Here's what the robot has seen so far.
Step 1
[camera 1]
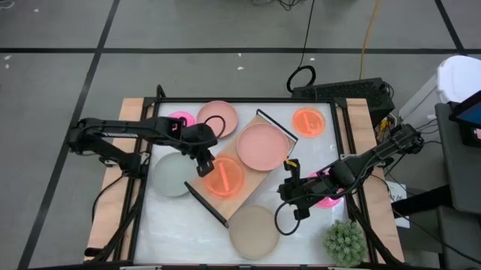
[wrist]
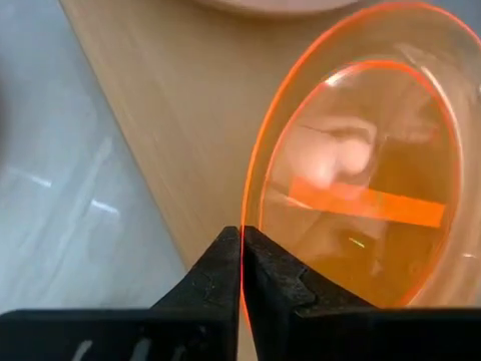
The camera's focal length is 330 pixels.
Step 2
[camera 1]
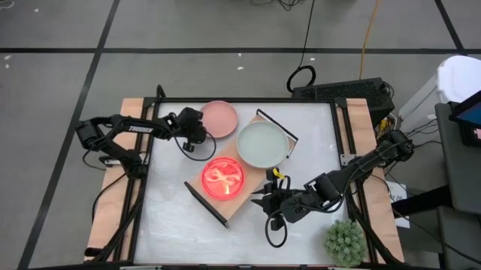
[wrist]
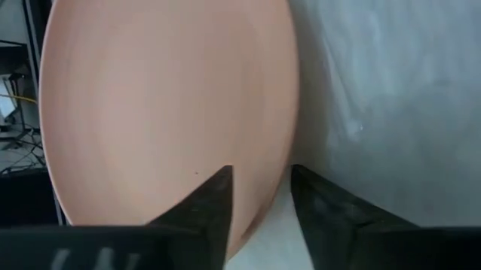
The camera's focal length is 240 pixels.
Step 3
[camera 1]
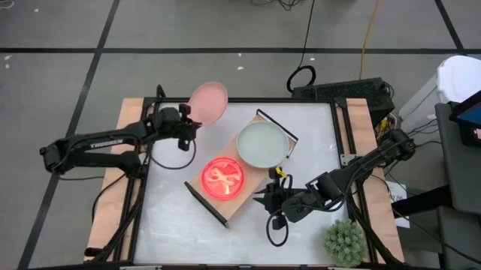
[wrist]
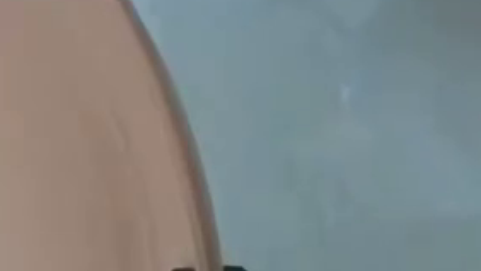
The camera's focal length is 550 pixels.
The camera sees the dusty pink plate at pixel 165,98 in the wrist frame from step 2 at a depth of 146 millimetres.
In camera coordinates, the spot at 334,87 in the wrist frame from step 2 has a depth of 101 millimetres.
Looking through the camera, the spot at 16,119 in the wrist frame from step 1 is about 255 millimetres away.
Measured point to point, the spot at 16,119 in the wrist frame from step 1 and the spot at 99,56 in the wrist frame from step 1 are 172 millimetres apart.
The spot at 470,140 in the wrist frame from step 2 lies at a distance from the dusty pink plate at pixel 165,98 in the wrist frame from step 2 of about 140 millimetres.
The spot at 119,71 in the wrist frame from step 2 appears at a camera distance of 169 millimetres.
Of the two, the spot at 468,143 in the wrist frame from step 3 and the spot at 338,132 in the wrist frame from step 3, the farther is the spot at 338,132 in the wrist frame from step 3.
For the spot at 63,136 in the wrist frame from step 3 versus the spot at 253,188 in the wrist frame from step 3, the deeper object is the spot at 253,188 in the wrist frame from step 3.
